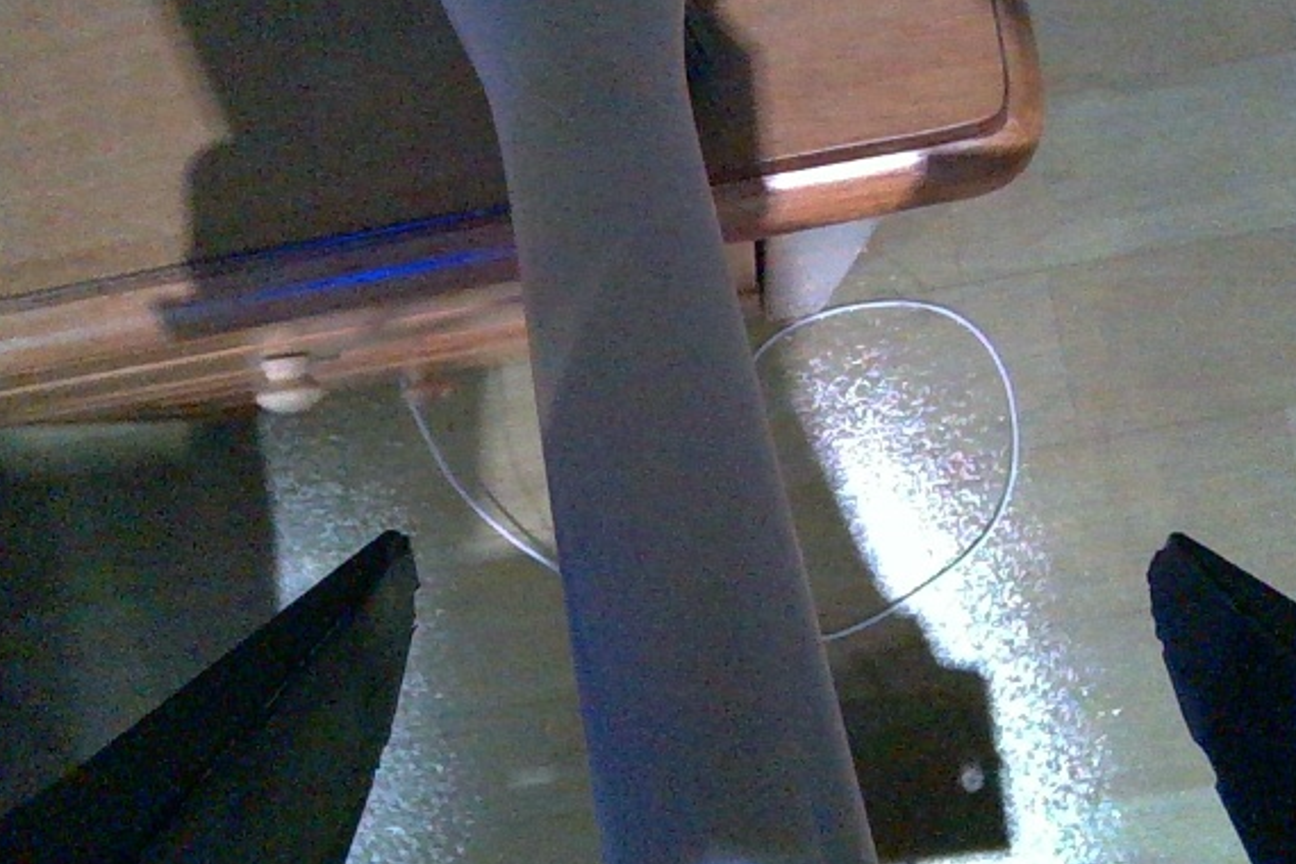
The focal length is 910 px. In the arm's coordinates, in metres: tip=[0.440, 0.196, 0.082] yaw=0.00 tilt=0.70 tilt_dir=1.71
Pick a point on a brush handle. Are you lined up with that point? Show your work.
Brush handle: pixel (637, 380)
Where the gripper would land, going straight down: (774, 568)
Gap right in the picture ≈ -0.014 m
Gap up in the picture ≈ 0.019 m
Picture right, in the arm's axes = (cos(yaw), sin(yaw)) = (cos(0.00), sin(0.00)) = (1.000, 0.000)
Picture up, in the arm's axes = (-sin(yaw), cos(yaw)) = (0.000, 1.000)
Move = gap right × picture right + gap up × picture up = -0.014 × (1.000, 0.000) + 0.019 × (0.000, 1.000) = (-0.014, 0.019) m
Goal = tip + move = (0.440, 0.196) + (-0.014, 0.019) = (0.426, 0.215) m
Distance to move = √((-0.014)² + 0.019²) = 0.024 m
Lined up (within 0.02 m)? 0.024 ≥ 0.02, so no
